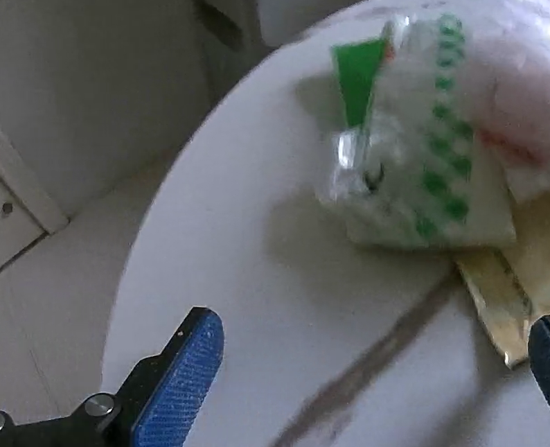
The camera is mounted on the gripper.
1. What's the z-distance of the spot at pixel (28, 313) from the camera in centimetres? Reply in plain English.
About 113.9cm from the camera.
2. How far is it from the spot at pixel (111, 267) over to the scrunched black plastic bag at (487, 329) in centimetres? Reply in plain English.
I don't see any scrunched black plastic bag in this image.
3. Locate the green-checked plastic bag and estimate the distance from the camera (centimetres).
(421, 161), 17.0cm
